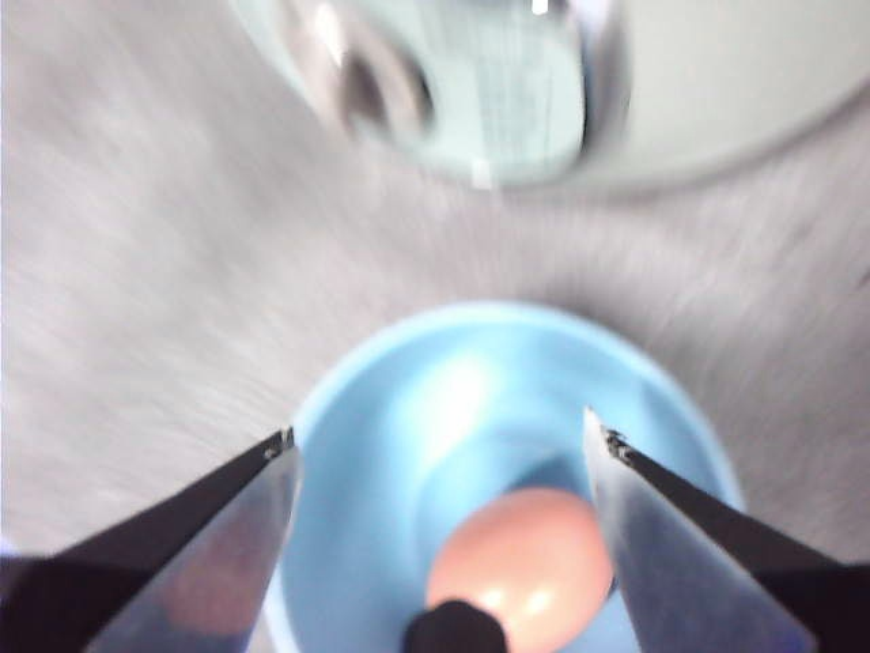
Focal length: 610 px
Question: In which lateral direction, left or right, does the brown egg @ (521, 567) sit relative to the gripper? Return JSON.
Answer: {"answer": "right"}

